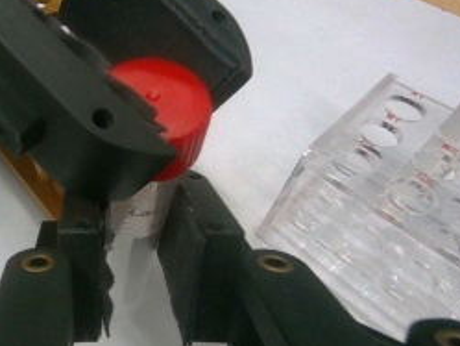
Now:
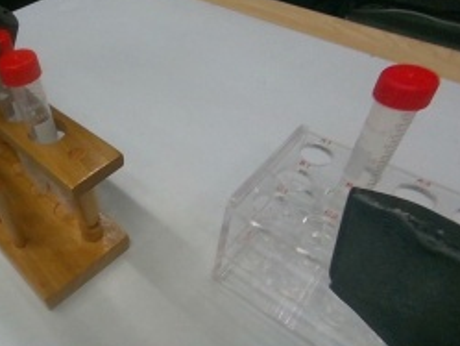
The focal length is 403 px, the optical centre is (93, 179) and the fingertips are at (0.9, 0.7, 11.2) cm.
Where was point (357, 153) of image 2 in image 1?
out of view
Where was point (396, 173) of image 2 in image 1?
out of view
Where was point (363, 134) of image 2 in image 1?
out of view
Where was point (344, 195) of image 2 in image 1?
[438, 156]
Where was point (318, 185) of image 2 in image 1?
[407, 143]
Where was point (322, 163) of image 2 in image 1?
[412, 119]
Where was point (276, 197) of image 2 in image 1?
[356, 150]
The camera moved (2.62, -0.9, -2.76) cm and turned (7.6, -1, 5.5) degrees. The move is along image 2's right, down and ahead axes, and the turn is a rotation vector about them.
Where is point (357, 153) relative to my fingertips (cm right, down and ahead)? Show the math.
Match in image 1: out of view, so can't triangulate
Depth ≈ 19.7 cm
Right of the camera = (x - centre x) · depth / focal length = (357 - 93) · 19.7 / 403 = 12.9 cm
Down from the camera = (y - centre y) · depth / focal length = (153 - 179) · 19.7 / 403 = -1.3 cm
Offset = (right, down, depth) - fingertips = (12.9, -1.3, 19.7) - (0.9, 0.7, 11.2) = (12.0, -2.0, 8.5) cm
Between the fingers? no
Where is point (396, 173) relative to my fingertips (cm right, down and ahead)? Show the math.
Match in image 1: out of view, so can't triangulate
Depth ≈ 20.4 cm
Right of the camera ≈ 15.5 cm
Down from the camera ≈ -0.3 cm
Offset = (right, down, depth) - fingertips = (15.5, -0.3, 20.4) - (0.9, 0.7, 11.2) = (14.6, -1.0, 9.2) cm
Between the fingers? no
